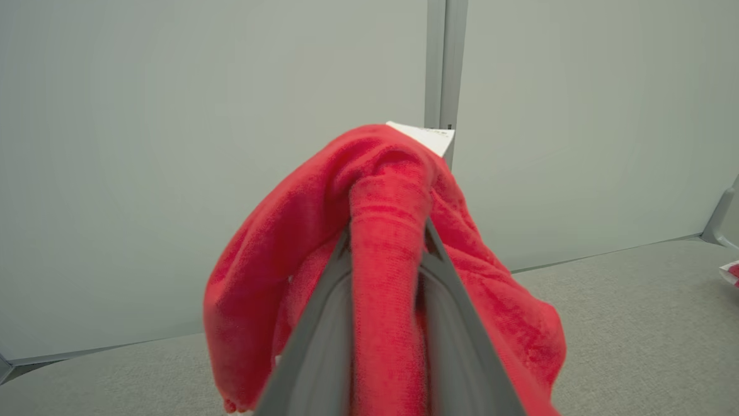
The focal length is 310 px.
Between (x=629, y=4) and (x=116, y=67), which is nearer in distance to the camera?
(x=116, y=67)

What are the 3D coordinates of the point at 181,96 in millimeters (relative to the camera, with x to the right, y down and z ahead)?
(-273, -162, 440)

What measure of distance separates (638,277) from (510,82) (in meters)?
0.38

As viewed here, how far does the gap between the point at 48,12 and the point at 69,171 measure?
218 millimetres

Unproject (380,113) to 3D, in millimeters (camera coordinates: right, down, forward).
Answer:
(20, -164, 525)

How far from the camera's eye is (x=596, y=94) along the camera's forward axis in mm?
600

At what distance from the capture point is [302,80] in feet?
1.54

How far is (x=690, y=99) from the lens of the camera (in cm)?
61.2

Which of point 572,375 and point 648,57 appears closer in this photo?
point 572,375

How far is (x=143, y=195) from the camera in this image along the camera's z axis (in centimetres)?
49.7

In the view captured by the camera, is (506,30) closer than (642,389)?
No

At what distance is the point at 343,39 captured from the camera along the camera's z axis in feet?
1.50

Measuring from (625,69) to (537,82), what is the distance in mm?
186

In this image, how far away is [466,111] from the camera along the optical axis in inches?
22.35

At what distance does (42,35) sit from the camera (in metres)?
0.36

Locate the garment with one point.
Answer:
[275, 234]

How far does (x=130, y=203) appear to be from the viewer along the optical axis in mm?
499

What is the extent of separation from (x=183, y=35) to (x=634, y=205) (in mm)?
994
